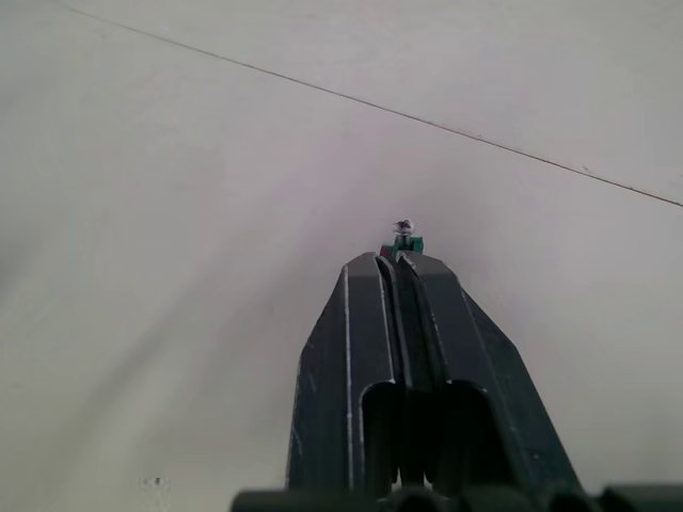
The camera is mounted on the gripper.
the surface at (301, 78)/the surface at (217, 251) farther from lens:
surface at (301, 78)
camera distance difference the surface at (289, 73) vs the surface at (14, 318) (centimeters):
8.7
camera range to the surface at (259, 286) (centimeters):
13.6
